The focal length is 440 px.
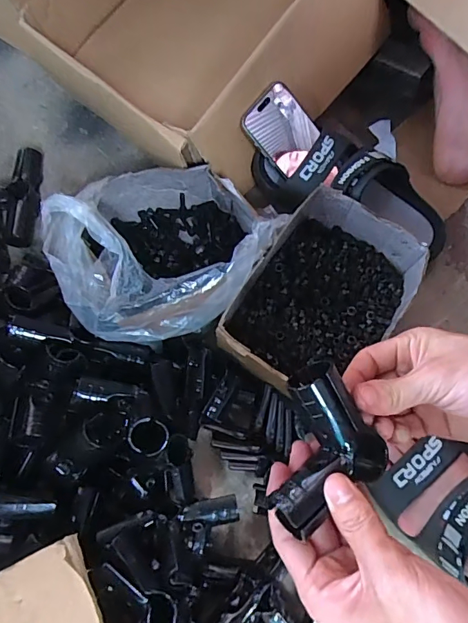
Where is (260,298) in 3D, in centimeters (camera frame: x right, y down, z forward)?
(2.9, -1.4, 48.3)

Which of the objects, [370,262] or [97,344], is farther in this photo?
[370,262]

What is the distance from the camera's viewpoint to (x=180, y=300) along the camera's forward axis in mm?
404

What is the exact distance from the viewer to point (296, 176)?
1.669 feet

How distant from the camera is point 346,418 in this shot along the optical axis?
27.8 centimetres

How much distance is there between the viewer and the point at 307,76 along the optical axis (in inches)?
21.08

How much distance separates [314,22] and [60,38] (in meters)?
0.33

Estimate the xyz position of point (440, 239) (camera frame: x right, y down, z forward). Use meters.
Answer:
(0.252, -0.089, 0.536)

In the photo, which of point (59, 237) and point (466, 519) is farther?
point (59, 237)

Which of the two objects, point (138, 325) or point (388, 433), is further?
point (138, 325)

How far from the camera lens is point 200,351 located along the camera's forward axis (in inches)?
18.73

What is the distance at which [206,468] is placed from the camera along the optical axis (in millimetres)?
469

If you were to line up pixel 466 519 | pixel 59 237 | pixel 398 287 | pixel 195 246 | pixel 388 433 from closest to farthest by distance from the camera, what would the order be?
pixel 388 433
pixel 466 519
pixel 59 237
pixel 398 287
pixel 195 246

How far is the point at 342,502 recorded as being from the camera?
261 mm

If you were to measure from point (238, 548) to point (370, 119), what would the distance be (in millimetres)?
568

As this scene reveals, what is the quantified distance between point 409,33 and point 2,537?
73.3 centimetres

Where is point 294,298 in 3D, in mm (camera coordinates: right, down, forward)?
(67, -14, 491)

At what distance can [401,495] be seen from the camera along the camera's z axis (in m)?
0.43

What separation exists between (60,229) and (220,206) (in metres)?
0.21

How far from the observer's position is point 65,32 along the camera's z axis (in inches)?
23.03

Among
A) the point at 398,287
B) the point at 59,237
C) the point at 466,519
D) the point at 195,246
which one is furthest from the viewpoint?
the point at 195,246

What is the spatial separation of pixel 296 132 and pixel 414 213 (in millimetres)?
175

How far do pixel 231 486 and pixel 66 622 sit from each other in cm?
19.5
